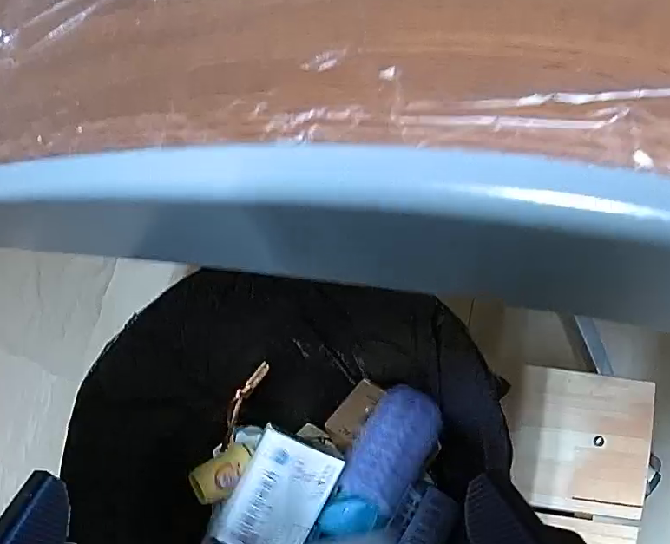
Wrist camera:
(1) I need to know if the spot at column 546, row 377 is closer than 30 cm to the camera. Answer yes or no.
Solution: No.
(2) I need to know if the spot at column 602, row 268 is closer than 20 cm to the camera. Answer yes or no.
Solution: Yes.
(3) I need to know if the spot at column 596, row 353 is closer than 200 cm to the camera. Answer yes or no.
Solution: Yes.
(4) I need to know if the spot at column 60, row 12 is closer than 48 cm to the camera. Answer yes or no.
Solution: Yes.
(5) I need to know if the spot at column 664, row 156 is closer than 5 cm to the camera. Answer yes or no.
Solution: No.
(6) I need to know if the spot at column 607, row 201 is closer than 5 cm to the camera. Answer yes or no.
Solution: No.
